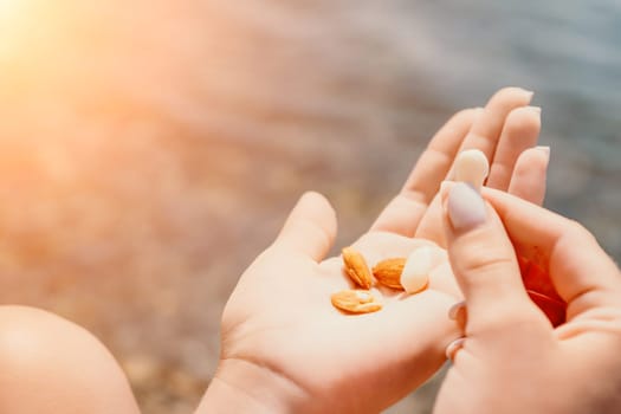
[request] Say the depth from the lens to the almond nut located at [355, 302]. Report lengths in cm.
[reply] Roughly 47.8 centimeters from the viewpoint.
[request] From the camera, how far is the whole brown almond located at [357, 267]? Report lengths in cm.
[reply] Depth: 50.3 centimeters.
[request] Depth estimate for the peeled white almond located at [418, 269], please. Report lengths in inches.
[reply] 19.0 inches, roughly.
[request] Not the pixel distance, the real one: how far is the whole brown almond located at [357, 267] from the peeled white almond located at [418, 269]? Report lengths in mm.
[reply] I'd say 32 millimeters.
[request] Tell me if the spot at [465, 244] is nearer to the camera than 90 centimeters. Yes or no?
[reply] Yes
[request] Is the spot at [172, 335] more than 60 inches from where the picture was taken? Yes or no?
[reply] No
